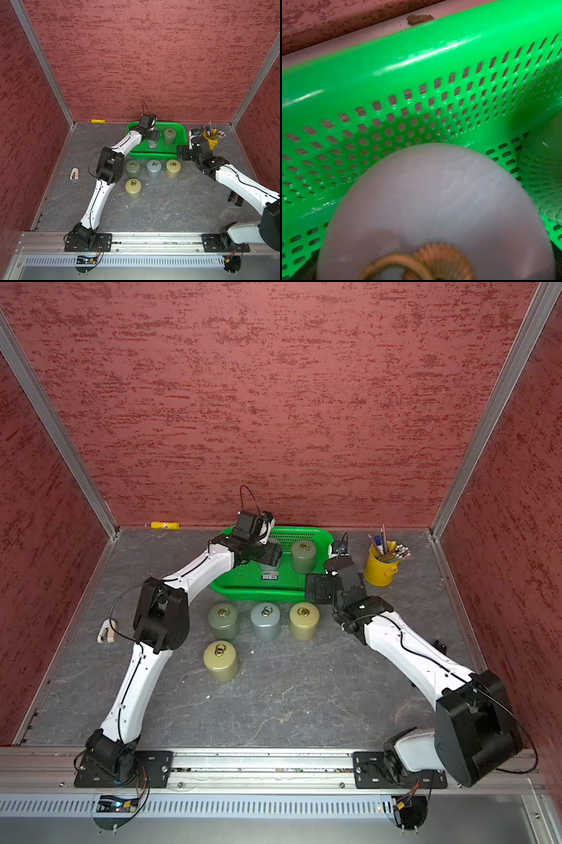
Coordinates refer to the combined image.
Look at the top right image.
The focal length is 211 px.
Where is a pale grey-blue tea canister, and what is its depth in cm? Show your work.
Pixel: (430, 196)
Edges: (327, 227), (544, 227)
Apparent size = 544 - 327 = 217 px
Real size ≈ 7.4 cm
Depth = focal length * real size / apparent size = 211 * 7.4 / 217 = 7.2 cm
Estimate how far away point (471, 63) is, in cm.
9.6
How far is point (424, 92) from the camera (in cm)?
9.9
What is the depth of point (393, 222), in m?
0.07
